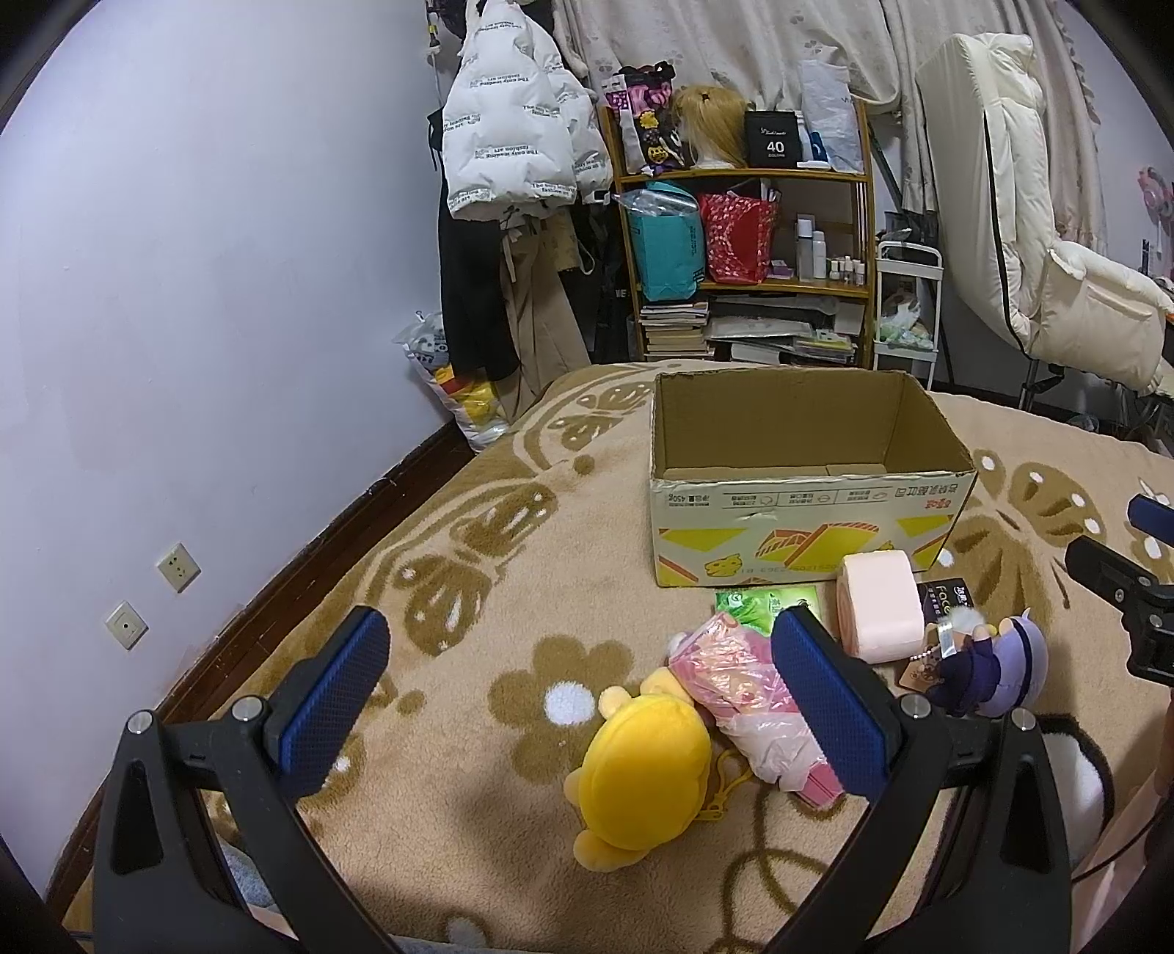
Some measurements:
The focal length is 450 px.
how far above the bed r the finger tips 17.7 cm
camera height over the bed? 27.9 cm
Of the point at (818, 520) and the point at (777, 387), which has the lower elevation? the point at (818, 520)
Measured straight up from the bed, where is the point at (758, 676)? 6.1 cm
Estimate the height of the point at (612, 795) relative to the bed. 5.6 cm
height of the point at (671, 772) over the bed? 4.6 cm
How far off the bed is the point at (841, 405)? 9.6 cm
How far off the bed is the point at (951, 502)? 9.2 cm
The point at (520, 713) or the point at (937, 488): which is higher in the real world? the point at (937, 488)
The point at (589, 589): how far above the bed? 0.0 cm
